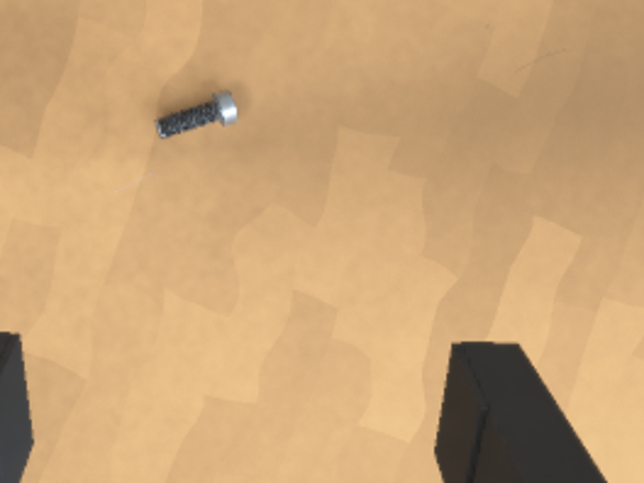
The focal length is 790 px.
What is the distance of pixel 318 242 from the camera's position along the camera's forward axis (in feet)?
0.737

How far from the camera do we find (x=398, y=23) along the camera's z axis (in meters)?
0.230

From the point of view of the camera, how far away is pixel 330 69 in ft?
0.735

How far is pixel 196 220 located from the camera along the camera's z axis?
0.214m

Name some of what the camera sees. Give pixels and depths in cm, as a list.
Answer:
- bolt [198,115]: 20.6 cm

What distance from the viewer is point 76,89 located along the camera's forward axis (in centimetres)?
20.3

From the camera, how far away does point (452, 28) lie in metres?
0.235

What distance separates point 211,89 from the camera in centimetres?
21.4

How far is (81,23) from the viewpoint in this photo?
203 millimetres
